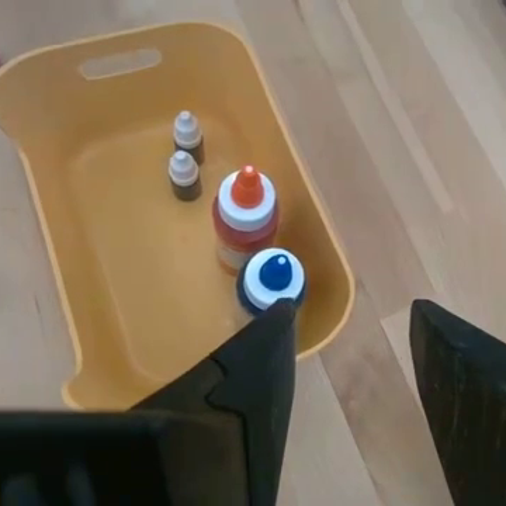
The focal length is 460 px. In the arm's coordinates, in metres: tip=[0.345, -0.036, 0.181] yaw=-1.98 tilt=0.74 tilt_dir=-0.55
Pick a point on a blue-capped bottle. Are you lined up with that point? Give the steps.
Blue-capped bottle: at (271, 274)
Going straight down, the gripper lands at: (288, 393)
Gap right in the image ~ -0.017 m
Gap up in the image ~ 0.044 m
Image right, in the arm's axes = (cos(yaw), sin(yaw)) = (cos(-1.98), sin(-1.98)) = (-0.398, -0.917)
Image up, in the arm's axes = (-sin(yaw), cos(yaw)) = (0.917, -0.398)
Move = gap right * image right + gap up * image up = -0.017 * (-0.398, -0.917) + 0.044 * (0.917, -0.398) = (0.047, -0.002) m
New position = tip + move = (0.345, -0.036) + (0.047, -0.002) = (0.392, -0.038) m
Length of the move = sqrt(0.047**2 + (-0.002)**2) = 0.047 m
Lined up (within 0.02 m)? 0.047 >= 0.02, so no
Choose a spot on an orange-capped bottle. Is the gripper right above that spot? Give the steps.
Orange-capped bottle: at (246, 210)
Going straight down, the gripper lands at: (288, 393)
Gap right in the image ~ -0.030 m
Gap up in the image ~ 0.076 m
Image right, in the arm's axes = (cos(yaw), sin(yaw)) = (cos(-1.98), sin(-1.98)) = (-0.398, -0.917)
Image up, in the arm's axes = (-sin(yaw), cos(yaw)) = (0.917, -0.398)
Move = gap right * image right + gap up * image up = -0.030 * (-0.398, -0.917) + 0.076 * (0.917, -0.398) = (0.082, -0.003) m
New position = tip + move = (0.345, -0.036) + (0.082, -0.003) = (0.427, -0.039) m
Length of the move = sqrt(0.082**2 + (-0.003)**2) = 0.082 m
Lined up (within 0.02 m)? 0.082 >= 0.02, so no
